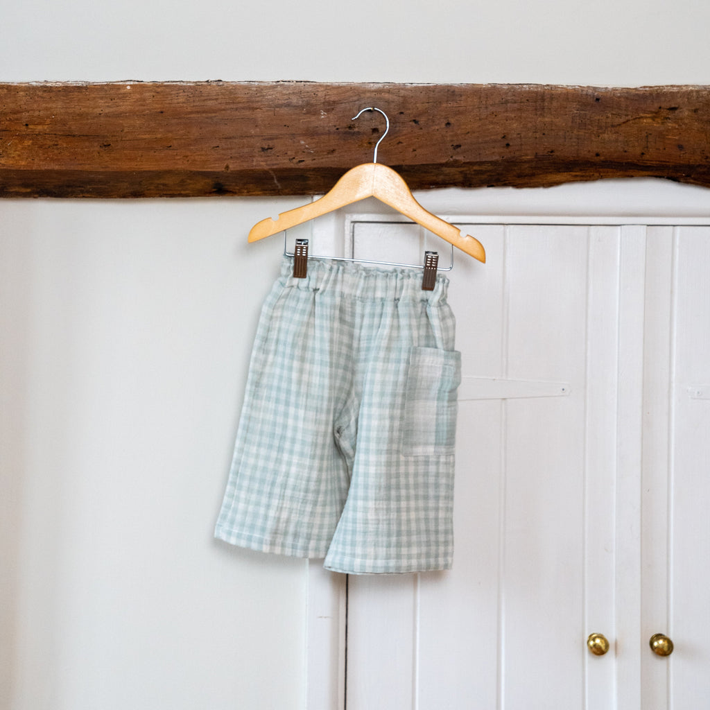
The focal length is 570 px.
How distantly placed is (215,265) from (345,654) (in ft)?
2.79

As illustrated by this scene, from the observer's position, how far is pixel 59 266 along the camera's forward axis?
1.19 m

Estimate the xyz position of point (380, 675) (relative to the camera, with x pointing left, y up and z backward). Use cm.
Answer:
(-5, -66, -118)

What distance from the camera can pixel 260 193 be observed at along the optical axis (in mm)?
1169

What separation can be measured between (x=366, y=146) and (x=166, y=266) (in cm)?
48

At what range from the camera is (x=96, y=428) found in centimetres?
119

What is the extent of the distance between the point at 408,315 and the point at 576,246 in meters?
0.41

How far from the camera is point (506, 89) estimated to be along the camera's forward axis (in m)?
1.12

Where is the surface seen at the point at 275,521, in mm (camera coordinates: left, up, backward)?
(145, -304, -1046)

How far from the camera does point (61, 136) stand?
111 centimetres

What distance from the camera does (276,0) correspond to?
1.16 m

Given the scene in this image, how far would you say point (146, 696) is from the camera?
1.17 metres

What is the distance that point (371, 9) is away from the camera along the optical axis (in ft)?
3.80

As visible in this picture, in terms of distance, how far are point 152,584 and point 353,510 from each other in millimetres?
481

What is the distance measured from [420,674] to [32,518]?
0.86 m

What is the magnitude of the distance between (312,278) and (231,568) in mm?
619

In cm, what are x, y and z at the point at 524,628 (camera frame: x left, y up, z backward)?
(-35, -57, -118)

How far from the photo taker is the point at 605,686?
3.85ft
